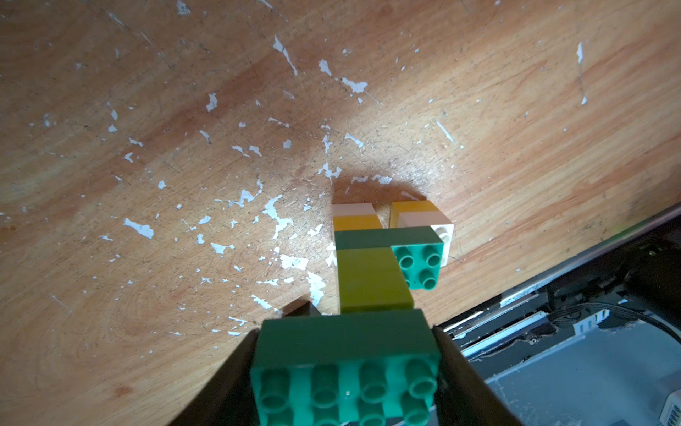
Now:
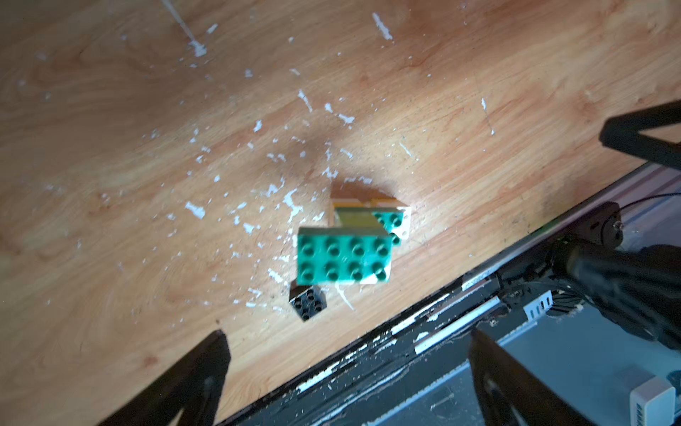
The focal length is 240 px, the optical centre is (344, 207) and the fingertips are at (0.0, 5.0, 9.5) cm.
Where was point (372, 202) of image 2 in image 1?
[392, 210]
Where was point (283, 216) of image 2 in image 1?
[266, 231]
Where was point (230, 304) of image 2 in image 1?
[208, 334]
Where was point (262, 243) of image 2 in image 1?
[240, 266]
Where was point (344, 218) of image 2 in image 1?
[350, 261]
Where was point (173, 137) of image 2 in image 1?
[81, 125]
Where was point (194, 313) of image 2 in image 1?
[165, 344]
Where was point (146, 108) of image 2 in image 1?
[21, 77]
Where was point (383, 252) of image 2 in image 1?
[422, 387]
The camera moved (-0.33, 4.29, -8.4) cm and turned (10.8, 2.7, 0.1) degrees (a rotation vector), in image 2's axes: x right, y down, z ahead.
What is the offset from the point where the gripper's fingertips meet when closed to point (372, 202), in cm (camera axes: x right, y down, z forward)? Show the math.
In image 1: (392, 210)
Lens distortion: small
With the camera's turn undone = (392, 210) rotated by (-10.8, -2.7, -0.1) degrees = (381, 256)
Parallax in y = 256 - 202 = 54 px
Pixels from centre = 256 - 207 = 49 px
Depth = (focal length · move down - pixels from centre · move ahead) / parallax = (240 · 4.29 - 49 · (-8.4)) / 54 = (1029.6 - (-411.6)) / 54 = 1441.2 / 54 = 26.7 cm
Right of the camera = (x - centre x) · depth / focal length = (372 - 344) · 26.7 / 240 = 3.1 cm
Down from the camera = (y - centre y) · depth / focal length = (202 - 207) · 26.7 / 240 = -0.6 cm
From the fingertips = (right, down, depth) - fingertips = (3.1, -0.6, 26.7) - (0.0, 5.0, 9.5) = (3.1, -5.6, 17.2) cm
Is that point where the fingertips would close? no
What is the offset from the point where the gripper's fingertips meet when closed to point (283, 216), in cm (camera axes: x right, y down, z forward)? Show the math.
In image 1: (266, 231)
Lens distortion: small
With the camera's turn undone = (266, 231) rotated by (-10.8, -2.7, -0.1) degrees = (250, 279)
Parallax in y = 279 - 216 = 63 px
Pixels from centre = 279 - 207 = 72 px
Depth = (focal length · move down - pixels from centre · move ahead) / parallax = (240 · 4.29 - 72 · (-8.4)) / 63 = (1029.6 - (-604.8)) / 63 = 1634.4 / 63 = 25.9 cm
Right of the camera = (x - centre x) · depth / focal length = (283 - 344) · 25.9 / 240 = -6.6 cm
Down from the camera = (y - centre y) · depth / focal length = (216 - 207) · 25.9 / 240 = 1.0 cm
From the fingertips = (right, down, depth) - fingertips = (-6.6, 1.0, 25.9) - (0.0, 5.0, 9.5) = (-6.6, -4.0, 16.4) cm
Is that point where the fingertips would close? no
